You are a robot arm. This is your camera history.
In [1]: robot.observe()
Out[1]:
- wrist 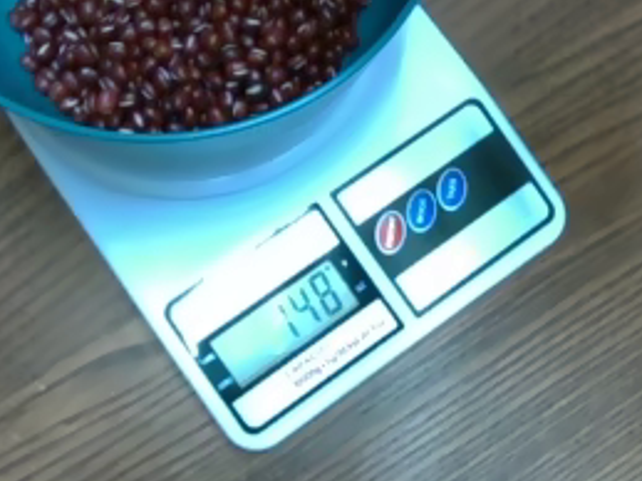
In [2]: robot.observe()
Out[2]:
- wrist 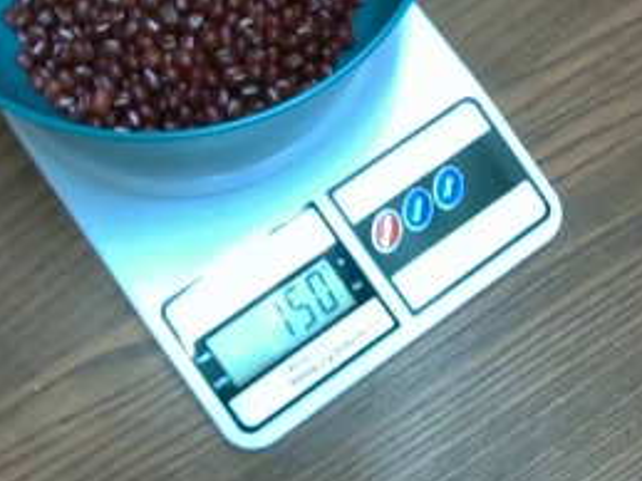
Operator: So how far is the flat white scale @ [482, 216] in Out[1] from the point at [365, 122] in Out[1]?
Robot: Straight line: 0.056 meters.
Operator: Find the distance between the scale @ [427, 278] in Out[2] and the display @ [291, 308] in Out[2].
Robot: That's roughly 0.052 meters.
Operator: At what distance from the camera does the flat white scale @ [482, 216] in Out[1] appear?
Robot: About 0.302 meters from the camera.
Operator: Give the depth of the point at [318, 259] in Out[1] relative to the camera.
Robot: 0.296 meters from the camera.
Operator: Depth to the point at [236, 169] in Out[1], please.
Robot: Maybe 0.277 meters.
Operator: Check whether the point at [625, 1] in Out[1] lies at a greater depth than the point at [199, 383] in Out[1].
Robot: Yes.
